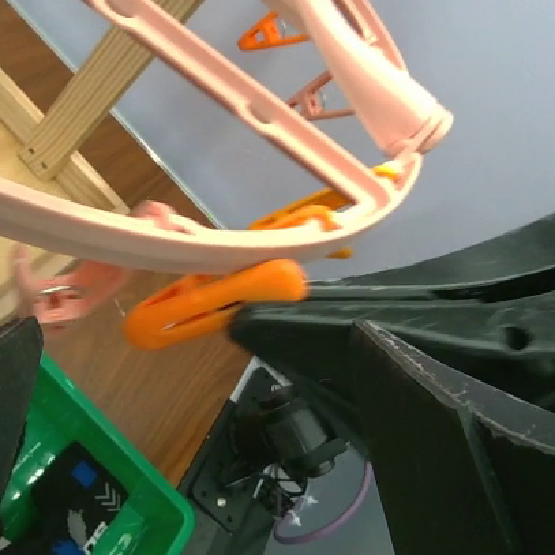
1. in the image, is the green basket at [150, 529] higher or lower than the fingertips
In the image, the green basket at [150, 529] appears lower than the fingertips.
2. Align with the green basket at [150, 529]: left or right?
Left, I think.
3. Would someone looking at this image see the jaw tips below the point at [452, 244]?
Yes.
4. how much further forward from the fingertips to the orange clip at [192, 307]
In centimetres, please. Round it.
Roughly 1 cm ahead of the tips.
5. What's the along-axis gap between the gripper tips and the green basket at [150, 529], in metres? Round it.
0.05 m ahead.
